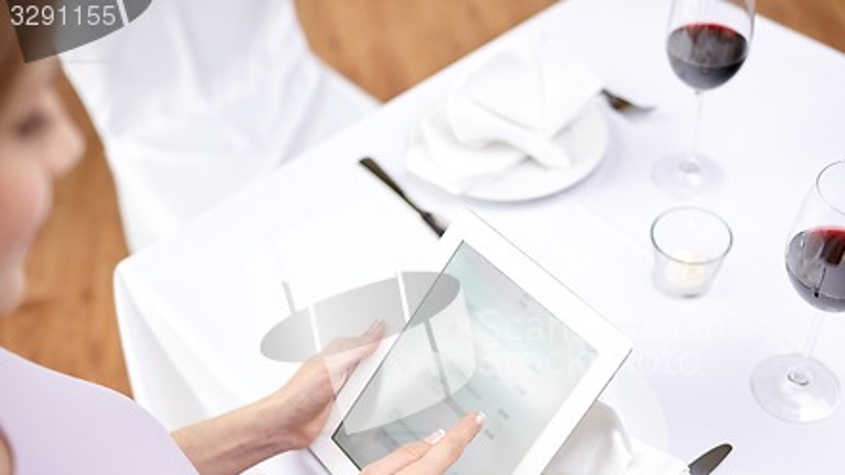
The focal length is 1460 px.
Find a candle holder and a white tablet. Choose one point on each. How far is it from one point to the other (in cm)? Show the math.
Candle holder: pixel (688, 249), depth ≈ 117.8 cm
White tablet: pixel (485, 370), depth ≈ 101.3 cm
Offset across the image ≈ 18.8 cm
Depth offset = 117.8 - 101.3 = 16.5 cm
Total distance = √(offset across the image² + depth offset²) = √(18.8² + 16.5²) = 25.0 cm
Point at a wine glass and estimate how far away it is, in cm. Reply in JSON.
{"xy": [834, 274], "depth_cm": 103.1}
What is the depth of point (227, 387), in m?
1.144
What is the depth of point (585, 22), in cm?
142.9
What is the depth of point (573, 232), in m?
1.220
